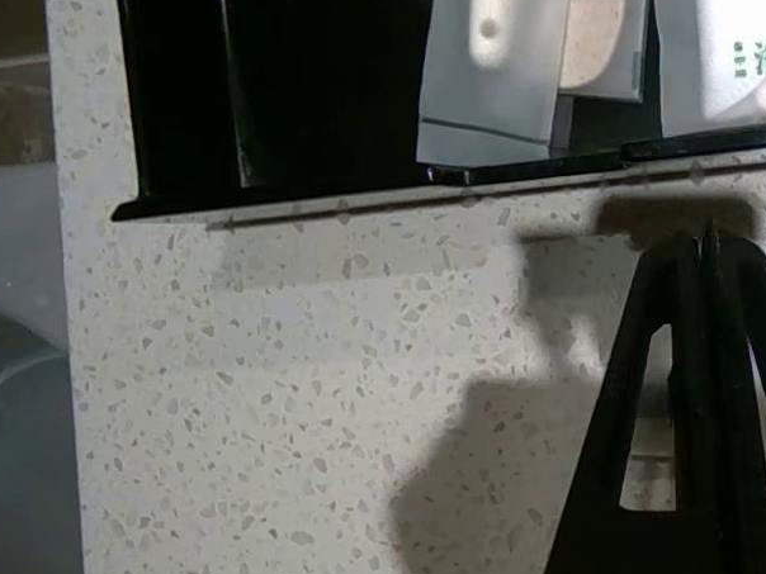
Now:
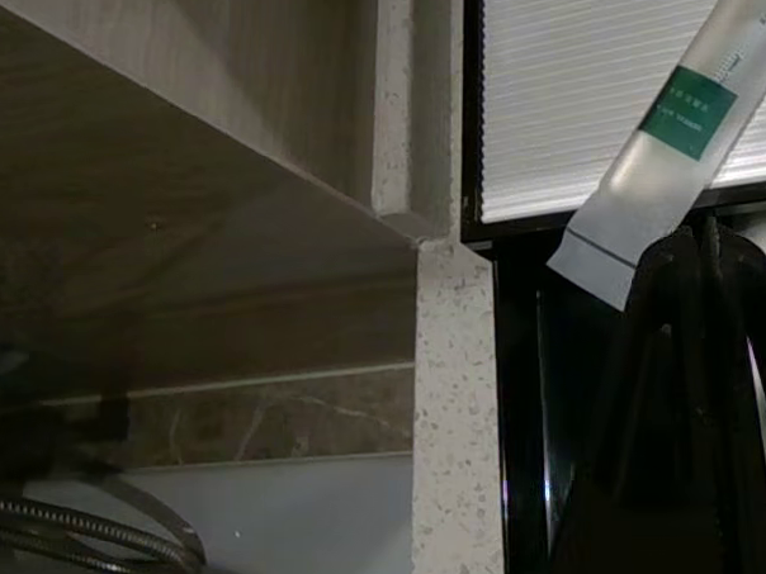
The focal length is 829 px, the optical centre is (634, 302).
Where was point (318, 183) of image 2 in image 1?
out of view
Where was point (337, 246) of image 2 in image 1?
out of view
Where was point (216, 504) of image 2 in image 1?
out of view
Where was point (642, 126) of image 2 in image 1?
out of view
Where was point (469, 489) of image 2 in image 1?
hidden
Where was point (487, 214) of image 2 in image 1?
out of view
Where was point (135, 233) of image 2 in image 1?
out of view
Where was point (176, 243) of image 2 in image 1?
out of view
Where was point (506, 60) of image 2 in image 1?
out of view
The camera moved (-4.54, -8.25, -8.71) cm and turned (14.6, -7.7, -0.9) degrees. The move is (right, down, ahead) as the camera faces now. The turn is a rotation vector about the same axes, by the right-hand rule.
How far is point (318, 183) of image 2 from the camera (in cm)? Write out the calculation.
In image 1: out of view, so can't triangulate
Depth: about 32.9 cm
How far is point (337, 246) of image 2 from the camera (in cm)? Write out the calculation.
In image 1: out of view, so can't triangulate
Depth: about 39.8 cm
